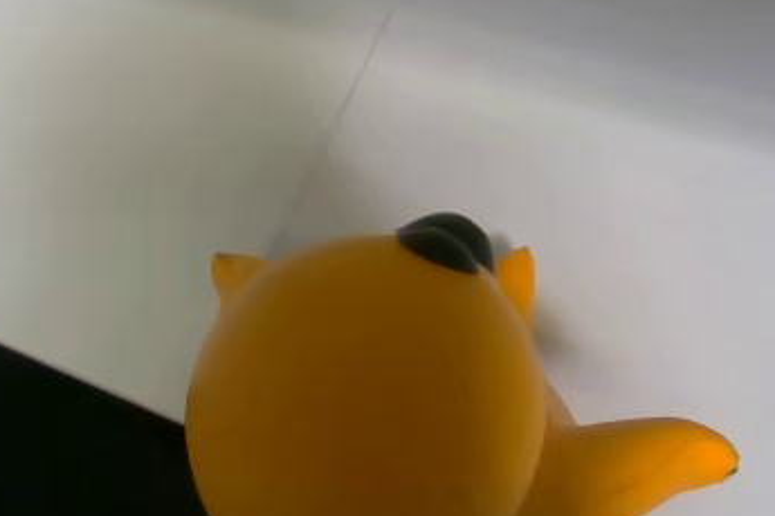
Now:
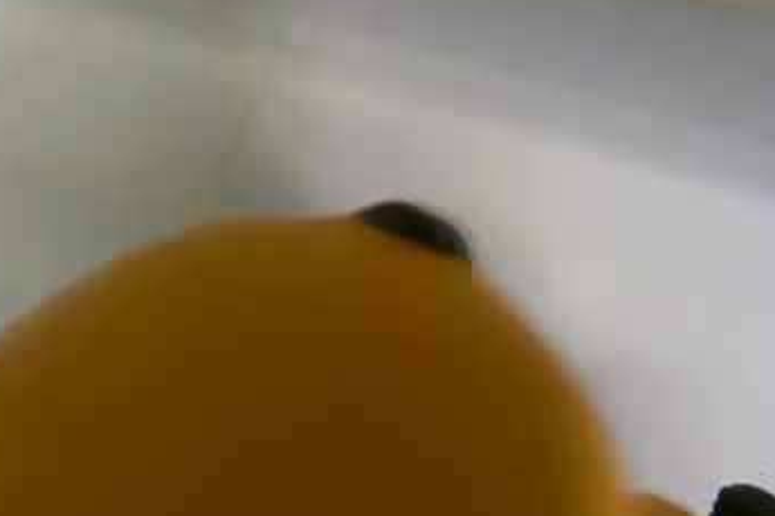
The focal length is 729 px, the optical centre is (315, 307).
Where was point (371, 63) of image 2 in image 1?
[455, 55]
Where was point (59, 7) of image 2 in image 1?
[182, 8]
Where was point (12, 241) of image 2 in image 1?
[144, 208]
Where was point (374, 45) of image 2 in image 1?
[458, 39]
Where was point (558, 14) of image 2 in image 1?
[629, 9]
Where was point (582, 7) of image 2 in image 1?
[652, 2]
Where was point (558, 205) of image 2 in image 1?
[621, 181]
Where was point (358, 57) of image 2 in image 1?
[443, 49]
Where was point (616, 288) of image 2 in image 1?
[672, 256]
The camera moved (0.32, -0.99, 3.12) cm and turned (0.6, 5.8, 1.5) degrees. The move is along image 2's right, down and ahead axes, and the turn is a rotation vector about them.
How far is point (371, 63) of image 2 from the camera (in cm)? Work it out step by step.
Same point in image 1: (455, 55)
Lens distortion: small
Without the rotation = (455, 55) rotated by (-0.6, -5.8, -1.5) degrees = (373, 64)
Parallax in x = 373 − 371 = 2 px, too small to triangulate
Estimated depth ≈ 22.0 cm
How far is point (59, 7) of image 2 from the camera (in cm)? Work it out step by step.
Same point in image 1: (182, 8)
Lens distortion: small
Without the rotation = (182, 8) rotated by (-0.6, -5.8, -1.5) degrees = (97, 14)
Parallax in x = 97 − 59 = 38 px
Pixels from centre = 97 − 315 = -218 px
Depth = (focal length × move right − pixels from centre × move ahead) / parallax = (729 × 0.32 − (-218) × 3.12) / 38 = (233.28 − (-680.16)) / 38 = 913.44 / 38 = 24.0 cm
